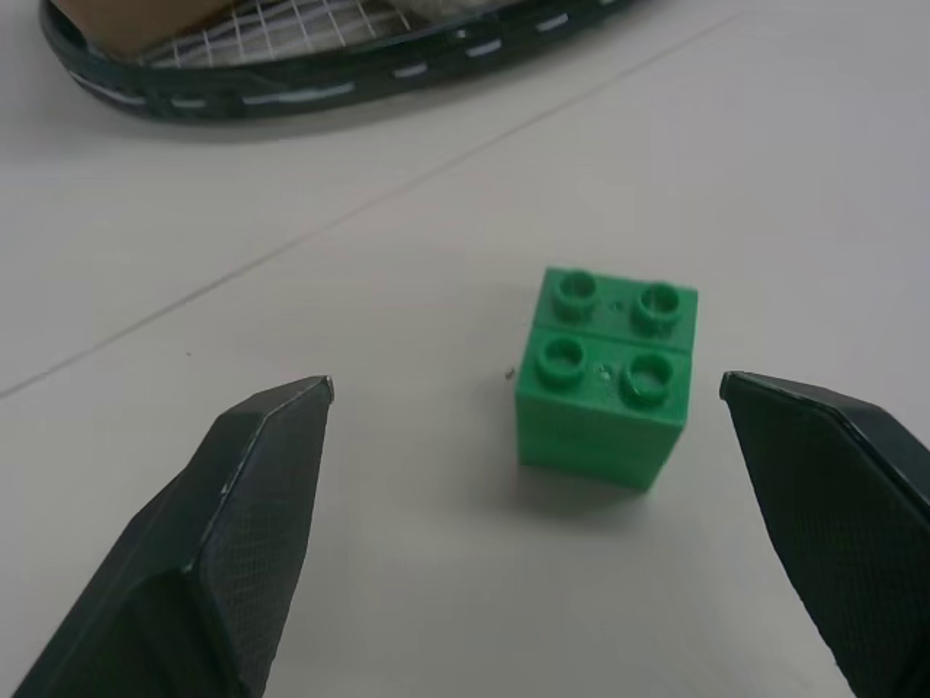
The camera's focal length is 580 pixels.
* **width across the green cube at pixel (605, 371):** 3cm
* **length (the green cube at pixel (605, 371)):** 4cm
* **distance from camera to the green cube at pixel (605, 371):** 10cm
